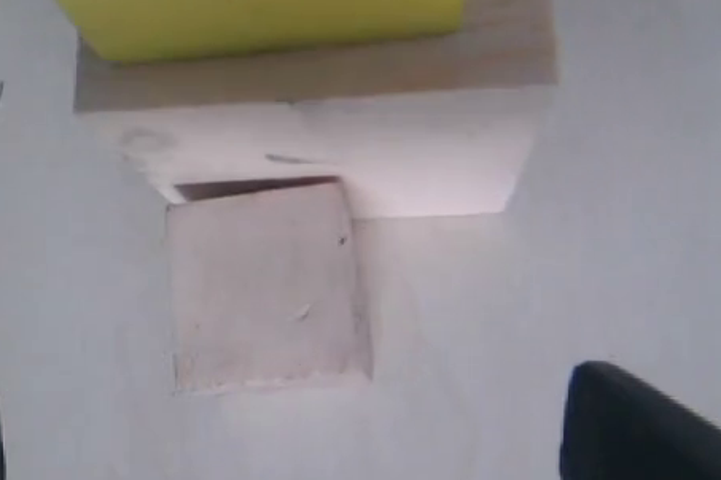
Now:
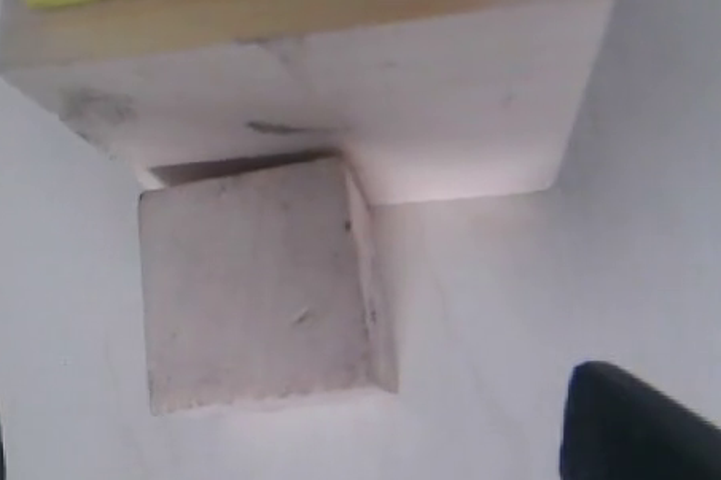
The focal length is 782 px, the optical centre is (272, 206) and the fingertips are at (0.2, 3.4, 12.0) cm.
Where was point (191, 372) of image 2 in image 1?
[211, 358]
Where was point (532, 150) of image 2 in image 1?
[489, 182]
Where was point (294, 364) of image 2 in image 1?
[296, 353]
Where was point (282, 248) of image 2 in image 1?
[288, 257]
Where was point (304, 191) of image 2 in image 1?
[308, 211]
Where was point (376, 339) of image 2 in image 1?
[361, 333]
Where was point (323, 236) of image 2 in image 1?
[323, 248]
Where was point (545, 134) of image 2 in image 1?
[501, 171]
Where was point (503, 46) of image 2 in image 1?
[474, 112]
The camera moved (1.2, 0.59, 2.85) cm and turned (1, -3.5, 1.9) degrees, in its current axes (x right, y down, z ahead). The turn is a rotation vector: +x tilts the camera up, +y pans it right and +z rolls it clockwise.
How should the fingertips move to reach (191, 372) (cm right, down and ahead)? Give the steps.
In image 1: (211, 358)
Lens distortion: small
With the camera's turn undone = (211, 358) rotated by (-1, 3.5, -1.9) degrees = (264, 373)
Parallax in x = 264 - 191 = 73 px
Pixels from centre = 264 - 272 = -8 px
Depth = (focal length * move right - pixels from centre * move ahead) / parallax = (782 * 1.2 - (-8) * 2.85) / 73 = (938.4 - (-22.8)) / 73 = 961.2 / 73 = 13.2 cm
Right of the camera = (x - centre x) * depth / focal length = (191 - 272) * 13.2 / 782 = -1.4 cm
Down from the camera = (y - centre y) * depth / focal length = (372 - 206) * 13.2 / 782 = 2.8 cm
Offset = (right, down, depth) - fingertips = (-1.4, 2.8, 13.2) - (0.2, 3.4, 12.0) = (-1.6, -0.6, 1.2) cm
Is that point where the fingertips would close? maybe
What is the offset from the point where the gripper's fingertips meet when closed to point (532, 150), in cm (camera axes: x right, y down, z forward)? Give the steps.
In image 1: (489, 182)
Lens distortion: small
With the camera's turn undone = (489, 182) rotated by (-1, 3.5, -1.9) degrees = (541, 187)
Parallax in y = 187 - 150 = 37 px
Pixels from centre = 187 - 206 = -19 px
Depth = (focal length * move down - pixels from centre * move ahead) / parallax = (782 * 0.59 - (-19) * 2.85) / 37 = (461.38 - (-54.15)) / 37 = 515.53 / 37 = 13.9 cm
Right of the camera = (x - centre x) * depth / focal length = (532 - 272) * 13.9 / 782 = 4.6 cm
Down from the camera = (y - centre y) * depth / focal length = (150 - 206) * 13.9 / 782 = -1.0 cm
Offset = (right, down, depth) - fingertips = (4.6, -1.0, 13.9) - (0.2, 3.4, 12.0) = (4.4, -4.4, 1.9) cm
Is that point where the fingertips would close? no
